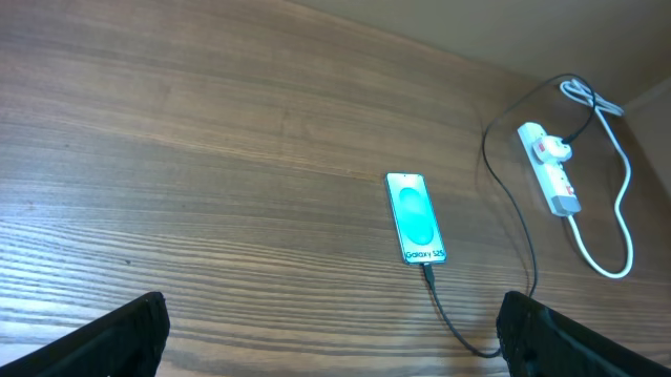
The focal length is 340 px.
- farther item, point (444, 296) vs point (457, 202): Point (457, 202)
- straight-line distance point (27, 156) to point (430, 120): 587 mm
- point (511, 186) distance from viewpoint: 628 mm
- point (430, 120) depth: 637 mm
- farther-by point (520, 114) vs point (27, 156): 385 mm
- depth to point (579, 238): 609 mm
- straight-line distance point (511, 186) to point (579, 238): 150 mm
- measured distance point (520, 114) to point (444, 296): 499 mm
